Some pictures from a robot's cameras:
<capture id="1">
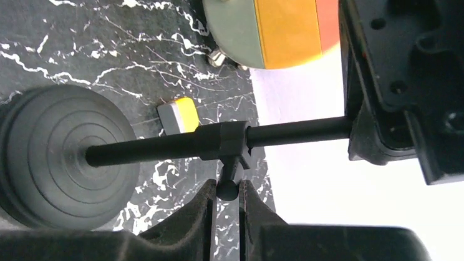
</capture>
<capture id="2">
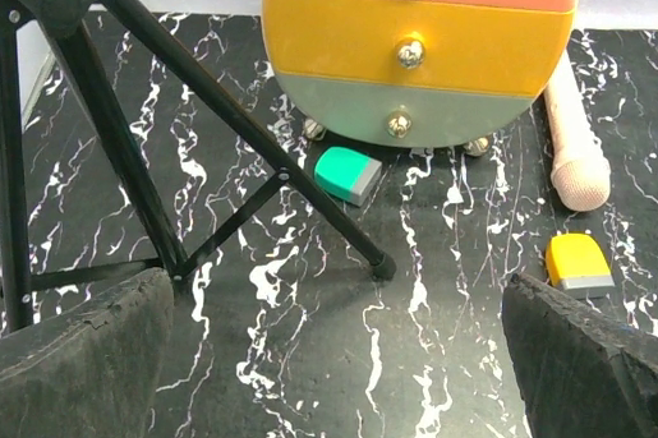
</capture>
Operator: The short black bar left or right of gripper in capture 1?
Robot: Right.
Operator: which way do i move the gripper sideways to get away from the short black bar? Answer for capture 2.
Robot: Right.
